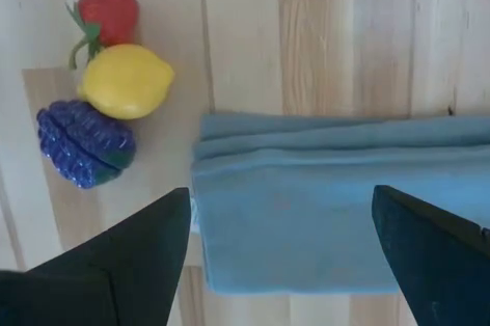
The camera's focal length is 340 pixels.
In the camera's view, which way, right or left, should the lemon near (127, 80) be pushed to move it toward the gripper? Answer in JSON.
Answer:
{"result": "right"}
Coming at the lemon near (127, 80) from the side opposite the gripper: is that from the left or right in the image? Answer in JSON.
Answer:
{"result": "left"}
